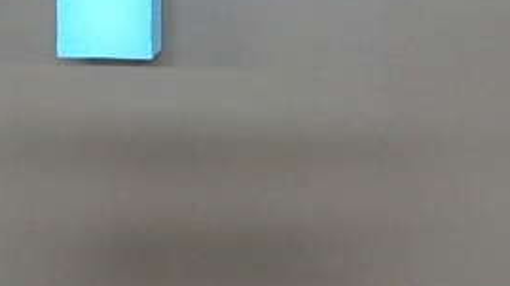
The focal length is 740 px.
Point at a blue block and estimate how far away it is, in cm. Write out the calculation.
Pixel: (109, 2)
Opposite edges: (57, 11), (160, 11)
Size in the image = 160 - 57 = 103 px
True size ~ 6.7 cm
Distance = focal length * true size / size in the image = 740 * 6.7 / 103 = 48.1 cm
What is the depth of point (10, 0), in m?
0.518
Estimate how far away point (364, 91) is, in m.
0.537
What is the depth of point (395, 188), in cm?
55.4
